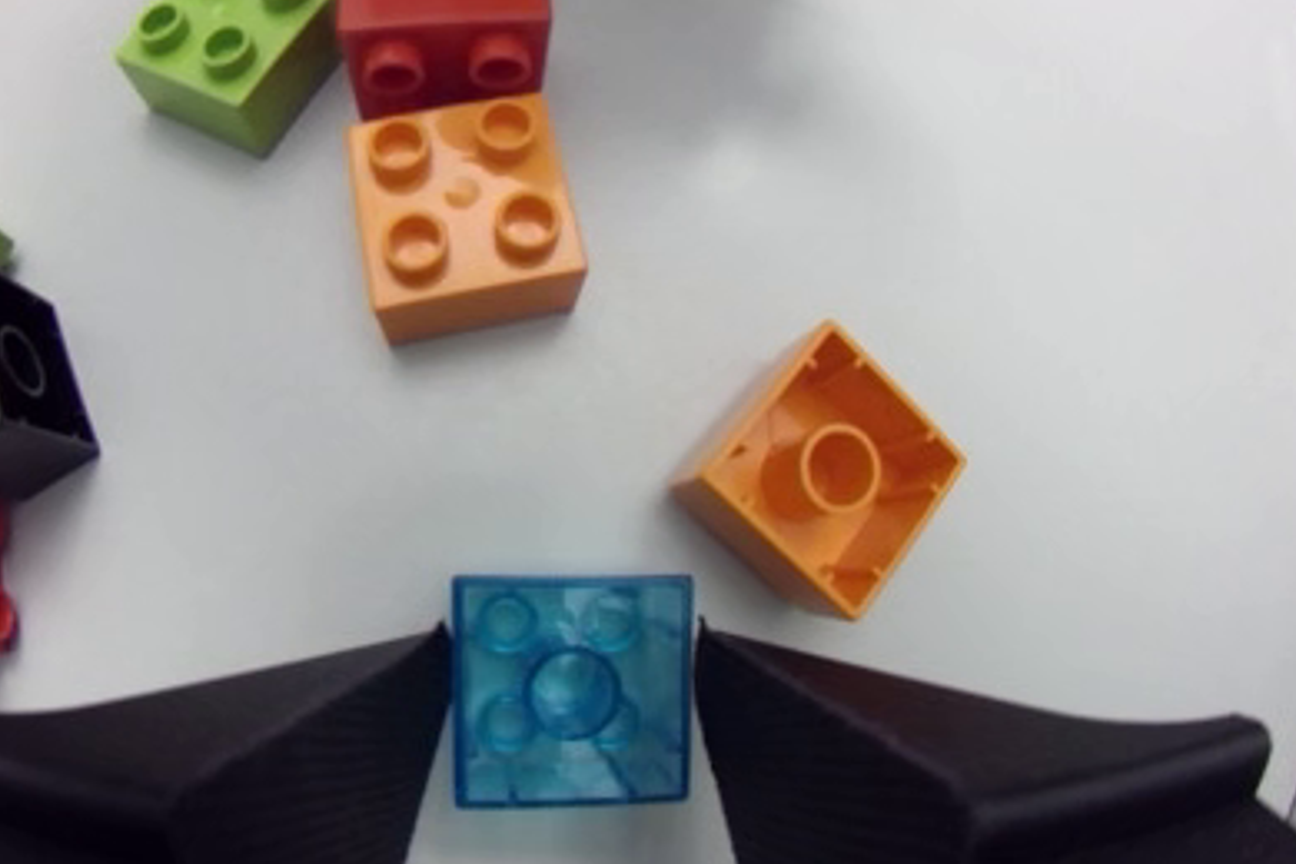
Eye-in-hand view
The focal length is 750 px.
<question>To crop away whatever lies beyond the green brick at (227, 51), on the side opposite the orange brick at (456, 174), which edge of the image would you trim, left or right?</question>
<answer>Left</answer>
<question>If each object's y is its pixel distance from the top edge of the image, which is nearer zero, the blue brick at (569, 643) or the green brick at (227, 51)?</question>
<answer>The green brick</answer>
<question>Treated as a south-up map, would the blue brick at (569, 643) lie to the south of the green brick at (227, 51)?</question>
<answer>No</answer>
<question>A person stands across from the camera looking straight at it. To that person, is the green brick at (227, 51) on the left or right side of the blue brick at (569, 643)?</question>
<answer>Right</answer>
